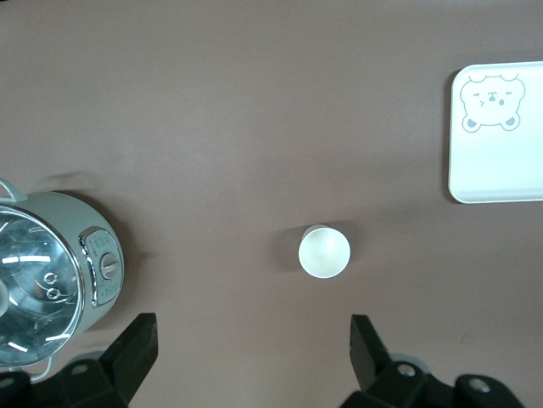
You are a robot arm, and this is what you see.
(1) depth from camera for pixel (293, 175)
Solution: About 0.560 metres.
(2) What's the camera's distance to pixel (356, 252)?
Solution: Estimated at 0.576 metres.
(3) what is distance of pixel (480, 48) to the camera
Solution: 0.521 metres, roughly.
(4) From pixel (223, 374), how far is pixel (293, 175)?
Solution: The distance is about 0.394 metres.
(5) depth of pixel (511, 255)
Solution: 0.567 metres or so.
